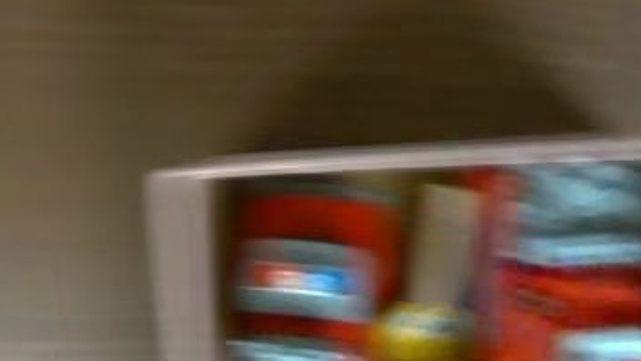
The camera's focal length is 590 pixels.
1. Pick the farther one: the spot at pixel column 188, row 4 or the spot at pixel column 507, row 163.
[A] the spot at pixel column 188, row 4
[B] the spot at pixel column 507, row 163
A
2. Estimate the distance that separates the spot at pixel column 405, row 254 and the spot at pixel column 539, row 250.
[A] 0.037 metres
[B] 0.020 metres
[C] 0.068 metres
C
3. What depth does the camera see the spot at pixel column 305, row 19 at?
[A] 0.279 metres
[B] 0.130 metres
A
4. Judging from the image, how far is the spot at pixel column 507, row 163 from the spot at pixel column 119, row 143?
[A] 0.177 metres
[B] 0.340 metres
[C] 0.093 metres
A
